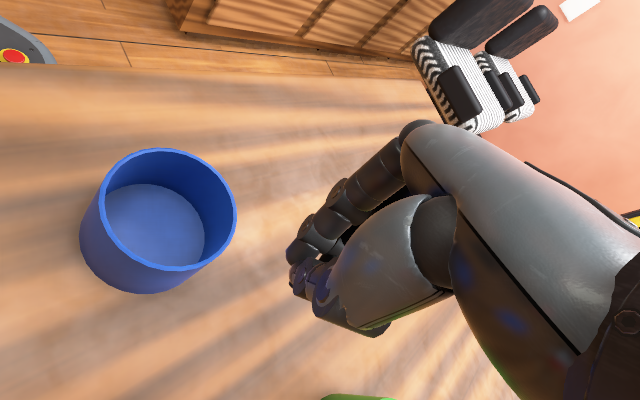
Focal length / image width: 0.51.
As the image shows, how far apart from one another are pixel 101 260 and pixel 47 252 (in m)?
0.035

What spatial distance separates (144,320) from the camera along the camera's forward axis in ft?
0.690

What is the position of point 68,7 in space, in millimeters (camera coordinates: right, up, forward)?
(-801, 613, 1071)

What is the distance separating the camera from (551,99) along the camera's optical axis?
2.763 meters

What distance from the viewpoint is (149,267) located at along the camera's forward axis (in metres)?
0.173

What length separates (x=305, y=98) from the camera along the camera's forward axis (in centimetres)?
40.4

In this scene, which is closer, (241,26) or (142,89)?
(142,89)

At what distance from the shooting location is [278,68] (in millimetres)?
1635

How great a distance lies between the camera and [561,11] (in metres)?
2.590

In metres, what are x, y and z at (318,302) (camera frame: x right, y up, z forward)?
(-0.001, -0.036, 0.119)

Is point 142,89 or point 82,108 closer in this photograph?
point 82,108

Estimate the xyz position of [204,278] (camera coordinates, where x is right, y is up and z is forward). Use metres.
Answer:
(-0.084, -0.057, 0.244)

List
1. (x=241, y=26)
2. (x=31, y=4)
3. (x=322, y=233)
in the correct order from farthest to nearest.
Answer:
(x=241, y=26) → (x=31, y=4) → (x=322, y=233)

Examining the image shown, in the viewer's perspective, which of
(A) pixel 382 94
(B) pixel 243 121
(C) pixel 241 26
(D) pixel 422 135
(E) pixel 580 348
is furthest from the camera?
(C) pixel 241 26

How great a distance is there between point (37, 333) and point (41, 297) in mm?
19

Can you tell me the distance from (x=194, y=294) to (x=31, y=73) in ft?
0.600

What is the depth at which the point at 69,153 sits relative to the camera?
0.720 ft

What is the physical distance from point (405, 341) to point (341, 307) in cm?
28.0

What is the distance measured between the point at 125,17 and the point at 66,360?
4.483 ft

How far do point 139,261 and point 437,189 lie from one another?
15.0cm

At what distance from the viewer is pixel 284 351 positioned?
26.2cm

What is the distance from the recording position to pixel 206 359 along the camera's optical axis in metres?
0.224

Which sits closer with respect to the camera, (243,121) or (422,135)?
(422,135)
